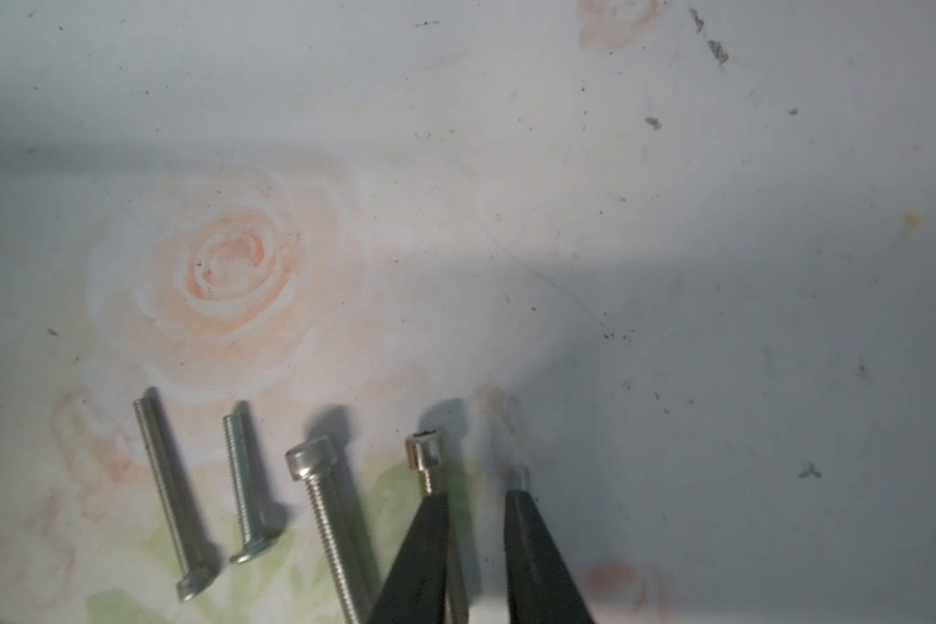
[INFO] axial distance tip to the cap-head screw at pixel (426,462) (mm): 16
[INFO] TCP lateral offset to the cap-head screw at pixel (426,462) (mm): left by 12
